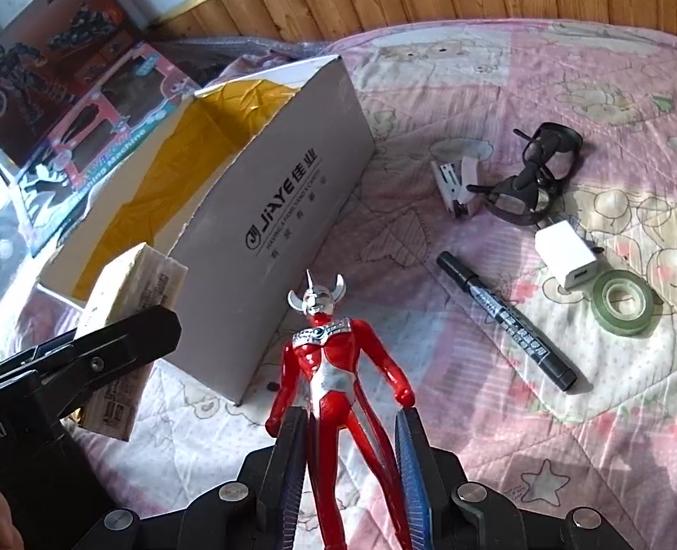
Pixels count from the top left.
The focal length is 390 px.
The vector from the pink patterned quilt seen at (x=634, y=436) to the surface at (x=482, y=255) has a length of 171 millimeters.
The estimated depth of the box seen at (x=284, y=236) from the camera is 304 millimeters.
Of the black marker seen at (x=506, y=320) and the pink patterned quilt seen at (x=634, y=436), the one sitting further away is the black marker.
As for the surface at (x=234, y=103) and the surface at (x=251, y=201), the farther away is the surface at (x=234, y=103).
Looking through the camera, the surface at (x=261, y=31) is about 716 millimeters away.
